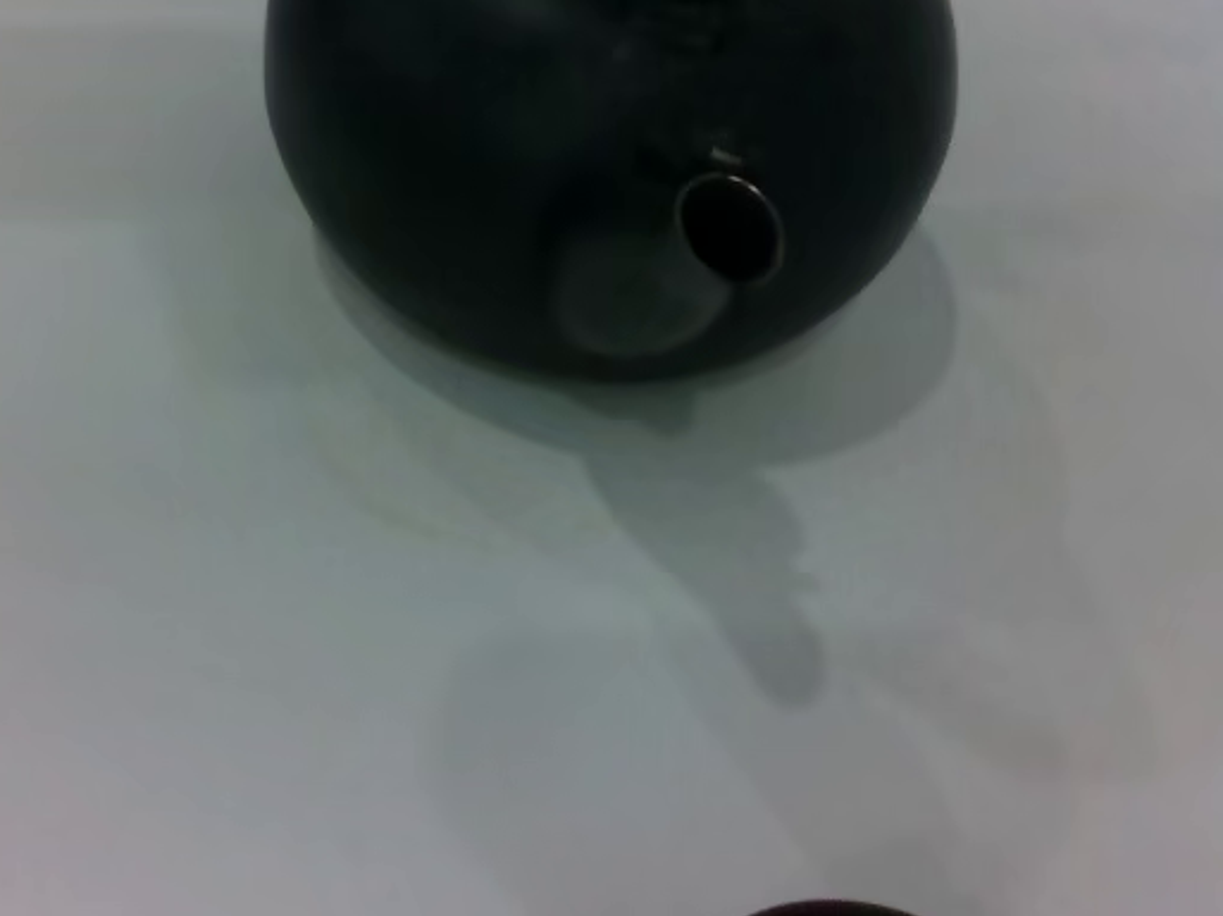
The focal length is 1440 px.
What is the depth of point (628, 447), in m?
0.281
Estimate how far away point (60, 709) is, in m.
0.226
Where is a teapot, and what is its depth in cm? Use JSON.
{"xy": [618, 70], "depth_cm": 22.9}
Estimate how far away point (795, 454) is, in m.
0.285
